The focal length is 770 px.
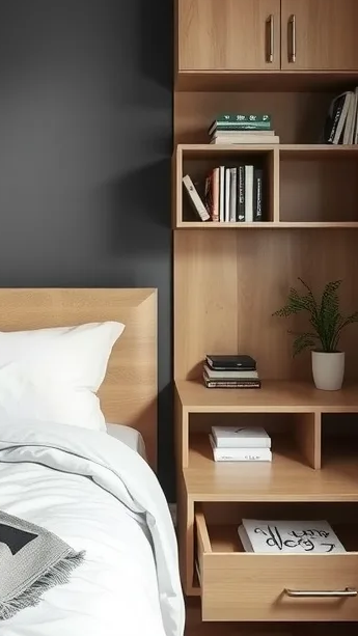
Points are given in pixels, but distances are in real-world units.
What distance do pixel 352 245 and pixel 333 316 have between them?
1.11 feet

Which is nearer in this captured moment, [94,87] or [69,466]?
[69,466]

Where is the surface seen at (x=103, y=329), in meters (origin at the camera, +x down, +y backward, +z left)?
(0.04, -2.62, 0.26)

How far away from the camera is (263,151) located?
8.85 ft

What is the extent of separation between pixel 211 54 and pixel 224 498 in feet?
4.76

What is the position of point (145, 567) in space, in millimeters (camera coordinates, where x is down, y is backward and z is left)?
(520, -1627, 70)

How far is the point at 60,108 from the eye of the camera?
2.81 m

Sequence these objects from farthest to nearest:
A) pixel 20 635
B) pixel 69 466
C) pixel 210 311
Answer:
pixel 210 311, pixel 69 466, pixel 20 635

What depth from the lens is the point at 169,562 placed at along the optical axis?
191cm

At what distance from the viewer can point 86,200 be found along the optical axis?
2.84 meters

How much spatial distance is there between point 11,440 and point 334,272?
1440mm

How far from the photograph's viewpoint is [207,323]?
9.44 feet

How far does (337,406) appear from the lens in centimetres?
246

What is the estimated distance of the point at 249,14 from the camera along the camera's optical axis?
2607mm

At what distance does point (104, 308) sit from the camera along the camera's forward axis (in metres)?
2.76

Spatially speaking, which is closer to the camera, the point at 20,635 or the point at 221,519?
the point at 20,635

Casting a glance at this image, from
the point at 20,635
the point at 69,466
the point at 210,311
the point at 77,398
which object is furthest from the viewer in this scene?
the point at 210,311

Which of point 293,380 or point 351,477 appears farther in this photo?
point 293,380

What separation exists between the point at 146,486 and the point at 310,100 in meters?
1.58

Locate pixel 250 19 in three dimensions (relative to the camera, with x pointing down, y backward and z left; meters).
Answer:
(-1.01, -2.61, -0.24)

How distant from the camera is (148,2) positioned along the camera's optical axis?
9.21ft

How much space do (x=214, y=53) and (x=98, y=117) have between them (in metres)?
0.50

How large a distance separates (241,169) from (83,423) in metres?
1.02
